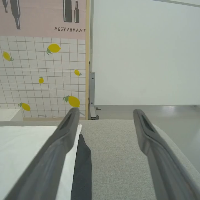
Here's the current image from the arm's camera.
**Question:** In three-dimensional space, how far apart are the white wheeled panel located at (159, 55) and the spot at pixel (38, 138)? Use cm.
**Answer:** About 103.1 cm.

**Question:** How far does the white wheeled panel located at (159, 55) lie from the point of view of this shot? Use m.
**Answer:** About 1.058 m.

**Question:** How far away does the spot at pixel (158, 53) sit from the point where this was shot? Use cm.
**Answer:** About 104.9 cm.

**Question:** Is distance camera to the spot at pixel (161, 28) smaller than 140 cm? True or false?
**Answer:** True.

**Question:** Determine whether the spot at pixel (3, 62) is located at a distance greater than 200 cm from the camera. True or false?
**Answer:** False.

